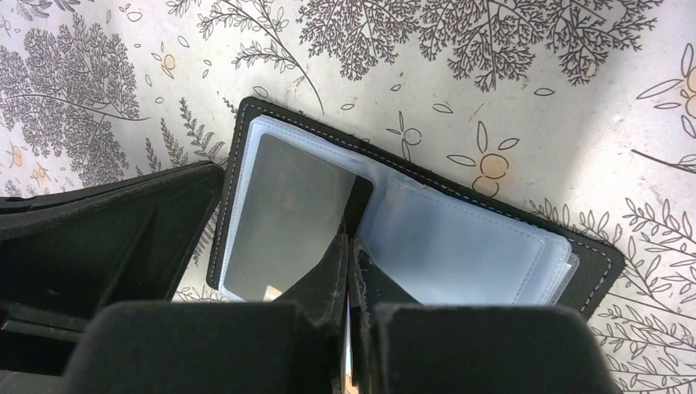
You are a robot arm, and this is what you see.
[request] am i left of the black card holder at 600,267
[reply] yes
